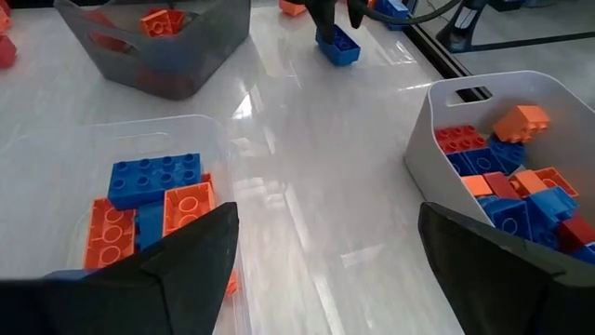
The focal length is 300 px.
Would shifting the orange block at pixel x=525, y=121 a little to the left in the picture bring it closer to the small blue block at pixel x=150, y=213 there?
A: no
B: yes
Answer:
B: yes
To switch this shot from landscape to portrait, suppose you rotate it a quarter turn to the left, counterclockwise. Would the orange block at pixel x=525, y=121 then sit below or above the small blue block at pixel x=150, y=213?
A: below
B: above
Answer:
B: above
